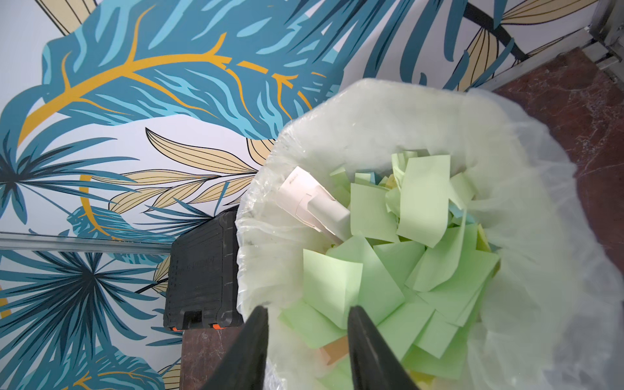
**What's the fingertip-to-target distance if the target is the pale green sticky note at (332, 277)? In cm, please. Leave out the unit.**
10.7

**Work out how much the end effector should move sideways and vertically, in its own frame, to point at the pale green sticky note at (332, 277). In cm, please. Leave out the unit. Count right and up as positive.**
(2.2, -6.5)

